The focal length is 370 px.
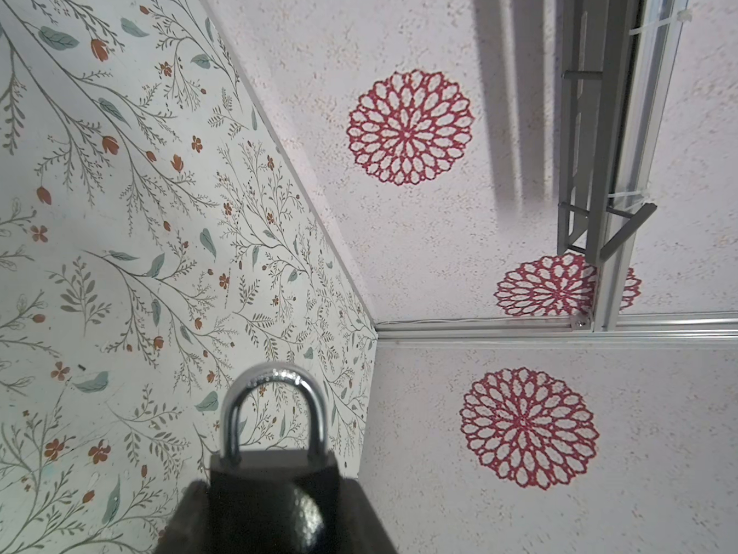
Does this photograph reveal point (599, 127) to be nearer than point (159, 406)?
No

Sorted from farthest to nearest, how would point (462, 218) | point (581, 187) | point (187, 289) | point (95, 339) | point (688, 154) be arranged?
point (462, 218), point (688, 154), point (581, 187), point (187, 289), point (95, 339)

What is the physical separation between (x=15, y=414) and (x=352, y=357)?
574mm

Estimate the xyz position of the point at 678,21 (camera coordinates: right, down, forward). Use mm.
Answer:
(269, -216, 424)

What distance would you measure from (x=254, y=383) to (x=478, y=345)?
83.0cm

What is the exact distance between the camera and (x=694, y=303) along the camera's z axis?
75.3cm

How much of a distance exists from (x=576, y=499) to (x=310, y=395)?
0.738m

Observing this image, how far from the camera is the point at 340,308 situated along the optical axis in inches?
27.22

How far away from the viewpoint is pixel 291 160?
23.48 inches

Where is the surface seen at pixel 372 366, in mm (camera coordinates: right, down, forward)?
(-1, 184, 831)

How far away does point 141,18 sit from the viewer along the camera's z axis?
31.5cm

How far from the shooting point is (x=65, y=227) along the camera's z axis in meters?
0.229

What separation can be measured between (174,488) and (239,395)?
0.302m

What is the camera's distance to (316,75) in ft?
1.678

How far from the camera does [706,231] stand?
0.641m

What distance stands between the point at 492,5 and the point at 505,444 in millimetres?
641

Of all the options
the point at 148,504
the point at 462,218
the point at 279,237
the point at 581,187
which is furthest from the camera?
the point at 462,218

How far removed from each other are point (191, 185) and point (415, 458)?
648mm

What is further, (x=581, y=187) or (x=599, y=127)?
(x=581, y=187)

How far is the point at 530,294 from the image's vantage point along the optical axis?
0.796m

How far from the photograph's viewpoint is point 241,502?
0.254 feet

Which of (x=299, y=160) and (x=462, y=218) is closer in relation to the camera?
(x=299, y=160)

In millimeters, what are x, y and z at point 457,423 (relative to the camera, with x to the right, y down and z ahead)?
(163, 273, 785)
